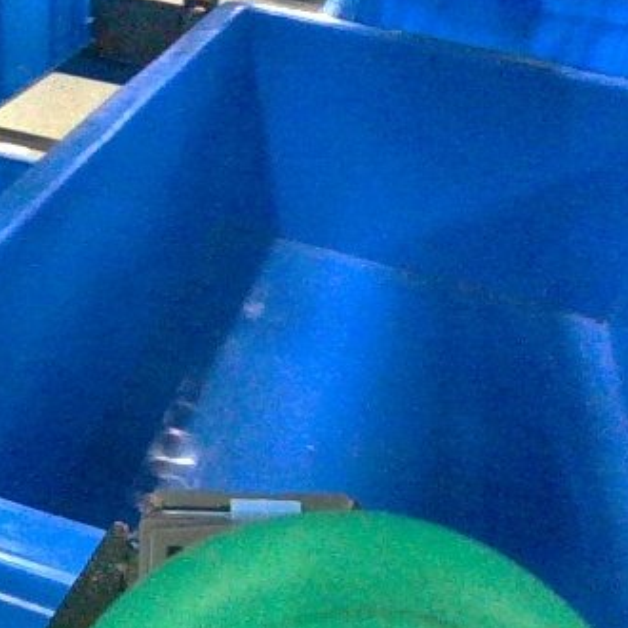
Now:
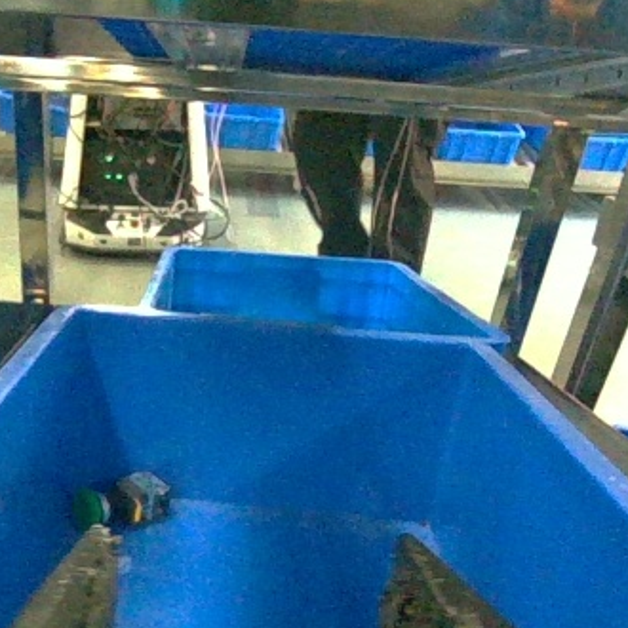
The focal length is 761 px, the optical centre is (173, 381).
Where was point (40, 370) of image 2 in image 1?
[193, 73]
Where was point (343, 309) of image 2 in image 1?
[562, 53]
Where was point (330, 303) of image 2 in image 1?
[547, 44]
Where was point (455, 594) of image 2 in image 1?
on the gripper
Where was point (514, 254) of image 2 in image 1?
out of view
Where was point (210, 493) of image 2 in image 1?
[359, 247]
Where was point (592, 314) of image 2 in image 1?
out of view
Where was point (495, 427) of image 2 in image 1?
out of view
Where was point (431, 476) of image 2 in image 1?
[626, 266]
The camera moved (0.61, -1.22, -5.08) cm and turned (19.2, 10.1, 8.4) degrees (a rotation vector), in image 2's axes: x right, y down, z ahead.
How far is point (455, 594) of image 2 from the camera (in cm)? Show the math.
Same point in image 1: it moves with the camera, so can't triangulate
Depth ~ 8.3 cm
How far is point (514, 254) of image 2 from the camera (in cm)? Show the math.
Same point in image 1: out of view, so can't triangulate
Depth ~ 102.0 cm
